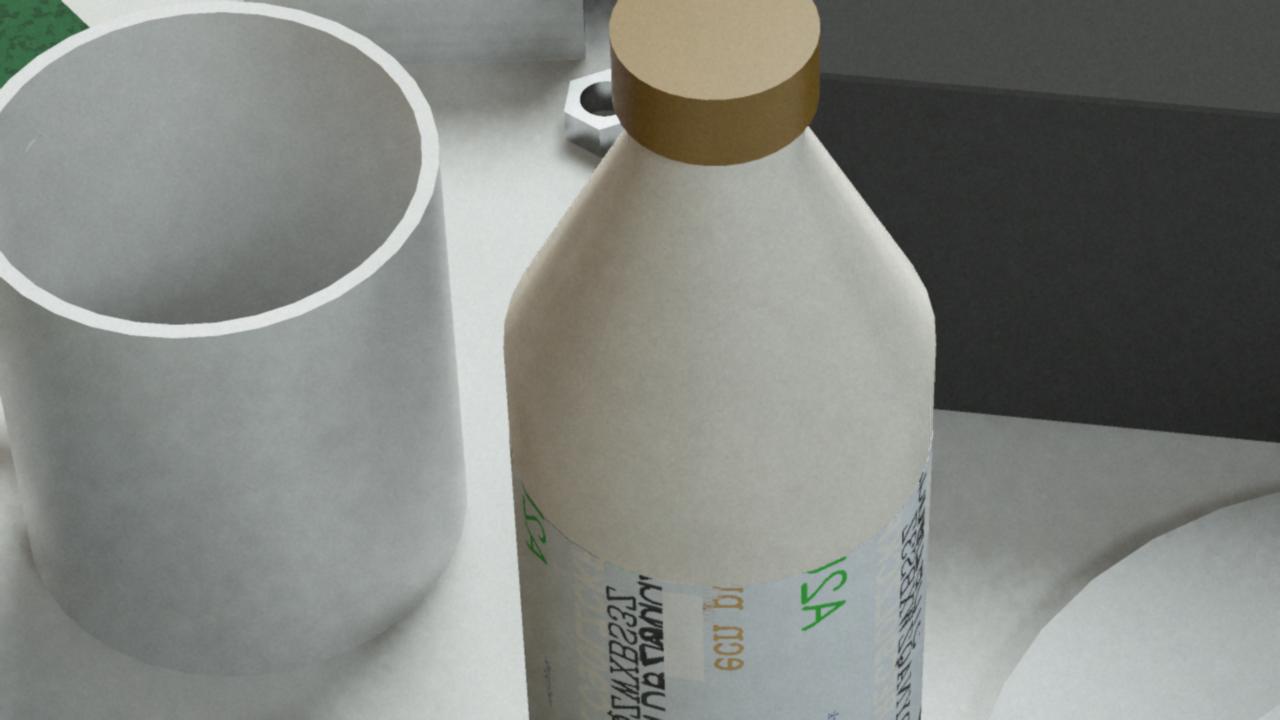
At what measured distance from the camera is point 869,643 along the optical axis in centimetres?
65.6

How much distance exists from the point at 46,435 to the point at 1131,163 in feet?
0.67

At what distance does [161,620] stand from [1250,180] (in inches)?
8.52

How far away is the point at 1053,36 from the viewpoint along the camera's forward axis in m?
0.77

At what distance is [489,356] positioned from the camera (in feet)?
2.74

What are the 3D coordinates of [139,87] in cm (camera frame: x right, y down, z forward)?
(-9.4, -5.1, 77.9)

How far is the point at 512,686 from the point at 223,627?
0.180 feet

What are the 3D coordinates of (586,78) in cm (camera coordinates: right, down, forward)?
(-1.1, -5.9, 87.8)

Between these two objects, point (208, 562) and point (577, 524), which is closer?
point (577, 524)

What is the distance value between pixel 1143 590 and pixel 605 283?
0.645ft

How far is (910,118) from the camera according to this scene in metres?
0.77

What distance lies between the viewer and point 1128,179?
0.77 metres

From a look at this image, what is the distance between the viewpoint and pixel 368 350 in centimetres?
73.4

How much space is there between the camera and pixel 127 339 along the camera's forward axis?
71.5cm

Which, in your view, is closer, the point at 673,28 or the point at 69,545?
the point at 673,28

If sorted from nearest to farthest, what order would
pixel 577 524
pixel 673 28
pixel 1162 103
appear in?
pixel 673 28 < pixel 577 524 < pixel 1162 103

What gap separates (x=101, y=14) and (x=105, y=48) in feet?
0.46

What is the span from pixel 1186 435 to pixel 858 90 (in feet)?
0.35

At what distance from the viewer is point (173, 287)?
2.686 ft

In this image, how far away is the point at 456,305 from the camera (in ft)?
2.77

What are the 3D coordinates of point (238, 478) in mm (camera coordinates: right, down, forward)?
(-71, 21, 741)

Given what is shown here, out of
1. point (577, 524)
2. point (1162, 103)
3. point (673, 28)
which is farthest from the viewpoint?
point (1162, 103)

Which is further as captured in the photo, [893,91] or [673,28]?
[893,91]
